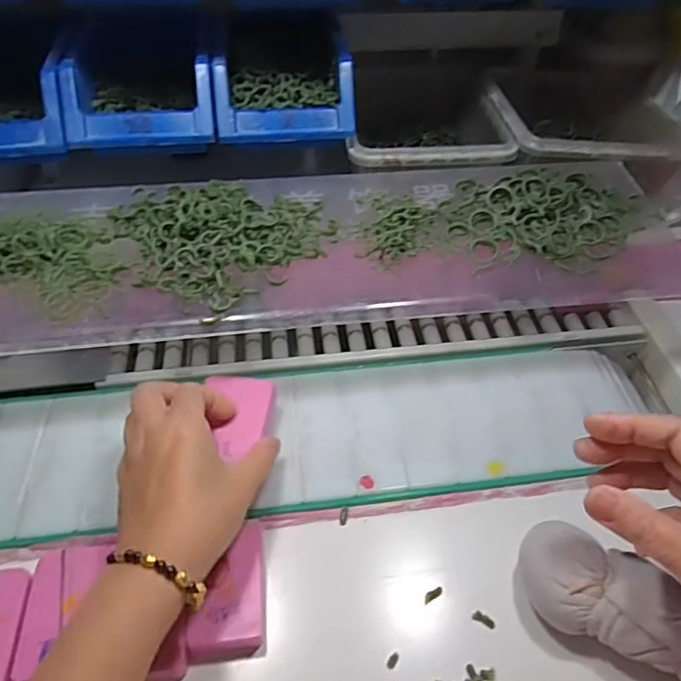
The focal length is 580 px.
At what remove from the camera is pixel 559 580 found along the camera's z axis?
0.35 meters

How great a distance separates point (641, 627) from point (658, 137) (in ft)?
1.68

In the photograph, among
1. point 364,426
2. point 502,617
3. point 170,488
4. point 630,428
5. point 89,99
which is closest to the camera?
point 630,428

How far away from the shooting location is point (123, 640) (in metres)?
0.29

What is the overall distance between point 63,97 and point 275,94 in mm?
178

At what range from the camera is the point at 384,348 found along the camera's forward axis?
52.9cm

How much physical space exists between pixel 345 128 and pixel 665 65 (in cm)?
39.1

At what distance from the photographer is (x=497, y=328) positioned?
0.55 metres

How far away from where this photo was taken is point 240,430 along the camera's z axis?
0.43 metres

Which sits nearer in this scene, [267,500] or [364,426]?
[267,500]

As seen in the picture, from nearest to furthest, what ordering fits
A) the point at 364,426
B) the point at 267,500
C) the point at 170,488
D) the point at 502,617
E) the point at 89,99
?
the point at 170,488
the point at 502,617
the point at 267,500
the point at 364,426
the point at 89,99

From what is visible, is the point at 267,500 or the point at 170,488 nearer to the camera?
the point at 170,488

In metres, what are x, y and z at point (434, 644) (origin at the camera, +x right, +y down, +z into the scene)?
(0.057, 0.183, 0.361)

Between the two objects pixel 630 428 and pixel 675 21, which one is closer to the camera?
pixel 630 428

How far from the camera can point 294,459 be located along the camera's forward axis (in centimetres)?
43.9

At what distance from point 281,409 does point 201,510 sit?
0.14 m

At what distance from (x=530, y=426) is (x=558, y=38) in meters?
0.46

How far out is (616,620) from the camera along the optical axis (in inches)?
13.13

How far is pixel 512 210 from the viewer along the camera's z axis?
1.507ft

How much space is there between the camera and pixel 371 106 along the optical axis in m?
0.67

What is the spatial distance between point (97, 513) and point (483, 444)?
28.1 centimetres

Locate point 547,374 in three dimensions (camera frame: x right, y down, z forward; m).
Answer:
(0.176, 0.029, 0.486)

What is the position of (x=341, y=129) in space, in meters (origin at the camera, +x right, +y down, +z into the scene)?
(0.001, -0.192, 0.509)
